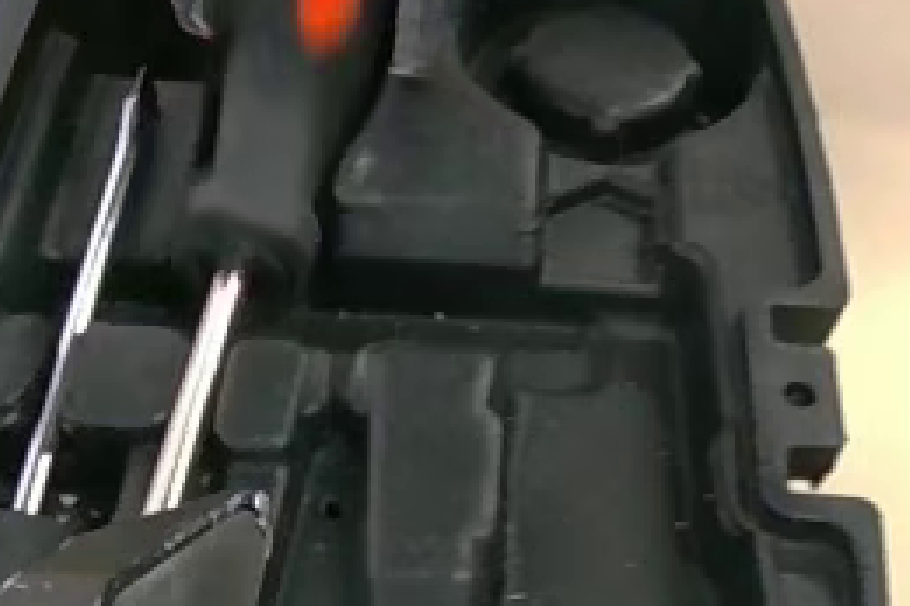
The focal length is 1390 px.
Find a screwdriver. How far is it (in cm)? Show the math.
Location: (313, 29)
Opposite edges: (194, 185), (316, 218)
Size in the image = sqrt((316 - 194)^2 + (218 - 185)^2) = 126 px
Physical size ≈ 2.1 cm
Distance = focal length * physical size / size in the image = 1390 * 2.1 / 126 = 23.2 cm
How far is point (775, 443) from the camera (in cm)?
20.2
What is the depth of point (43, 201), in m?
0.232
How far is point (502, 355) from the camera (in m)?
0.237
